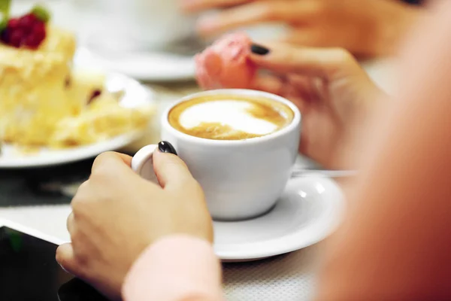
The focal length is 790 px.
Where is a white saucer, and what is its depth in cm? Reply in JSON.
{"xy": [283, 223], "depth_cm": 54.6}
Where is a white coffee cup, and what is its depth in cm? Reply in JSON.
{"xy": [232, 163], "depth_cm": 52.2}
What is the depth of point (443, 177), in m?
0.378
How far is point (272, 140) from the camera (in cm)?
52.4
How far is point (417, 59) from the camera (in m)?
0.380
